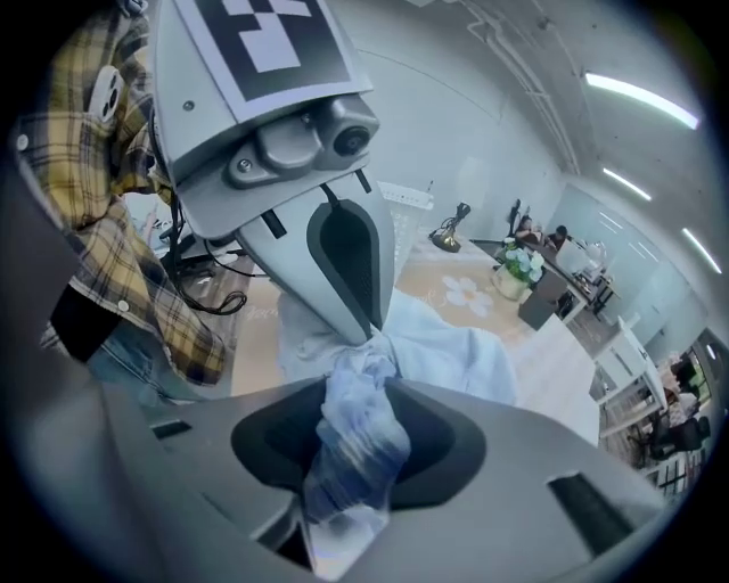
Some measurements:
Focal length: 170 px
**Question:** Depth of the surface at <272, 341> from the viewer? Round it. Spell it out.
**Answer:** twenty-seven centimetres

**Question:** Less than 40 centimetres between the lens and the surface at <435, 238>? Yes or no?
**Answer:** no

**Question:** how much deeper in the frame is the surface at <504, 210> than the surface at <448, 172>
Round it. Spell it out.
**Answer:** seventy-four centimetres

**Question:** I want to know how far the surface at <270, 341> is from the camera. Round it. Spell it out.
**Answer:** twenty-seven centimetres

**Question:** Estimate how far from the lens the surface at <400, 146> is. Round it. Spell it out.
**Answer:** one hundred forty-four centimetres

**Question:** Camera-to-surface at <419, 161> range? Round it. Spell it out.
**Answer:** one hundred sixty-one centimetres

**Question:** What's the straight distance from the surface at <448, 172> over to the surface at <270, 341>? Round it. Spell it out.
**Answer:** two hundred fifty centimetres

